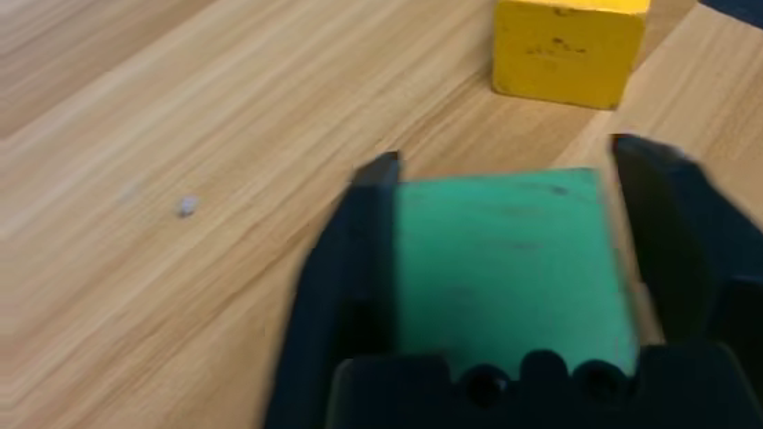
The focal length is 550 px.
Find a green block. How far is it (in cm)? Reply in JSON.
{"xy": [507, 268], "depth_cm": 9.8}
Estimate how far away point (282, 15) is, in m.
0.204
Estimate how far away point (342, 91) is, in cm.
18.1
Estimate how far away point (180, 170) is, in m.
0.168
